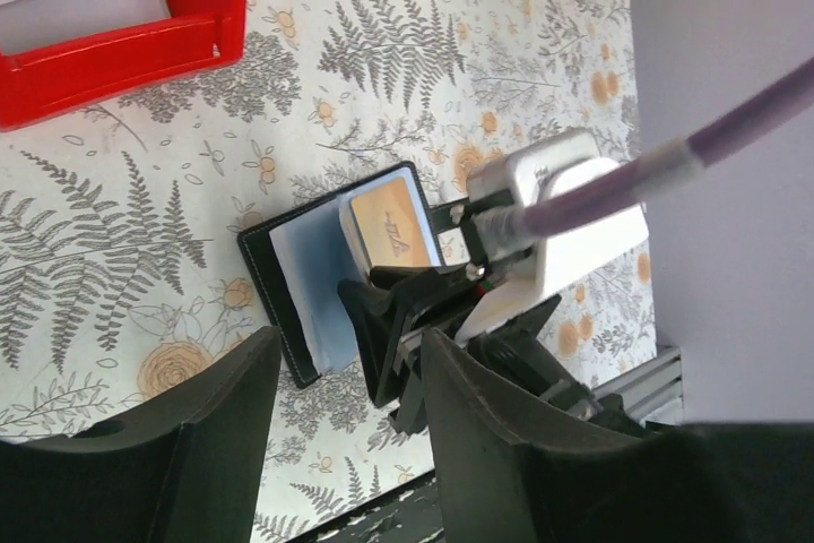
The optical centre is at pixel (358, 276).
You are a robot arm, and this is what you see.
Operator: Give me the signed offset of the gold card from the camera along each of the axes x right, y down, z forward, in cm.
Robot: 1.8, -4.5, 33.8
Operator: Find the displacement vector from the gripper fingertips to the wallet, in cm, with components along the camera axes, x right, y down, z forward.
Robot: -1.9, -2.6, 15.5
